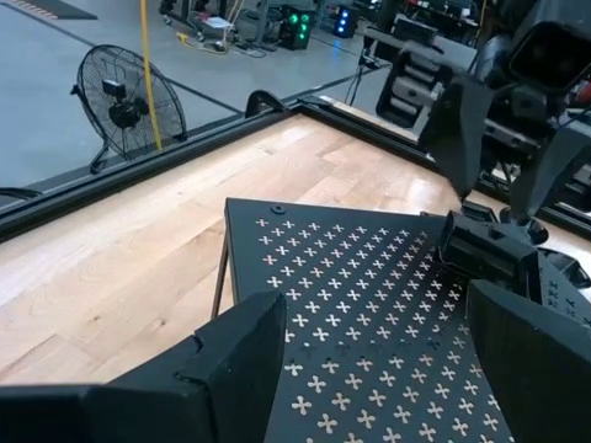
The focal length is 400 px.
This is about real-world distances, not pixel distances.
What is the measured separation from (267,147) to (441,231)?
44.7cm

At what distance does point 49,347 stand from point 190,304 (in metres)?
0.107

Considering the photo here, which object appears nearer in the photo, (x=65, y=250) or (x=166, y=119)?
(x=65, y=250)

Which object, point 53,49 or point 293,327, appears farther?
point 53,49

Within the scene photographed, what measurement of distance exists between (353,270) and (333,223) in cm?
4.3

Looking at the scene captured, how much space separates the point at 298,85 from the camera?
3973mm

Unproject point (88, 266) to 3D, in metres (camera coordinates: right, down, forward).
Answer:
(-0.188, 0.041, 0.383)

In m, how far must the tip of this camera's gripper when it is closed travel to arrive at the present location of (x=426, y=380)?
0.088

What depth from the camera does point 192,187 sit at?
0.528 metres

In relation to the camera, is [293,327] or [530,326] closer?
[530,326]

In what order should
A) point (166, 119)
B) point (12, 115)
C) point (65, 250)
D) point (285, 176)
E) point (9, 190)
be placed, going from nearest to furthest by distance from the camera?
point (65, 250) < point (285, 176) < point (9, 190) < point (166, 119) < point (12, 115)

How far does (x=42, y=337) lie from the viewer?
0.318m

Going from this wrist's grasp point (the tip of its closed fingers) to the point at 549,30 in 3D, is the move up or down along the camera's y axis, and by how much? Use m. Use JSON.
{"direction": "up", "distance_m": 0.138}

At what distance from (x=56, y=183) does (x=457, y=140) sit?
2.008m

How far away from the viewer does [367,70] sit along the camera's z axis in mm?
1316

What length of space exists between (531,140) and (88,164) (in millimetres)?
2150

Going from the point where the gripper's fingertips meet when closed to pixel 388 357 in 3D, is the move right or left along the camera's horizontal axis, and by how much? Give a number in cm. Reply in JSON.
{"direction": "right", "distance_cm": 2.1}

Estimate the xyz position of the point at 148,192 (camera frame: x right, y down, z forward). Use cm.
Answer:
(-17.4, -3.4, 49.6)

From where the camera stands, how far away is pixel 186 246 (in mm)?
433

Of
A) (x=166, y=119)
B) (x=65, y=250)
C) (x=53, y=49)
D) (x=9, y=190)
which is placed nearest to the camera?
(x=65, y=250)

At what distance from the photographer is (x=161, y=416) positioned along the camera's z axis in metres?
0.049

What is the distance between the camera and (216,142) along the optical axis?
2.056 ft

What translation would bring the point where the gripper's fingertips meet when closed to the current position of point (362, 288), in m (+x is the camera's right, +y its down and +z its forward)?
(0.015, 0.016, 0.103)

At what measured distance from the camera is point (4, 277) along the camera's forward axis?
1.163 ft

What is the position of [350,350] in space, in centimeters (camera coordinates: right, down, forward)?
(2.5, 5.7, 17.5)

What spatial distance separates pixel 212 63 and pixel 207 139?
3603 millimetres

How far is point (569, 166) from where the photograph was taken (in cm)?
24.1
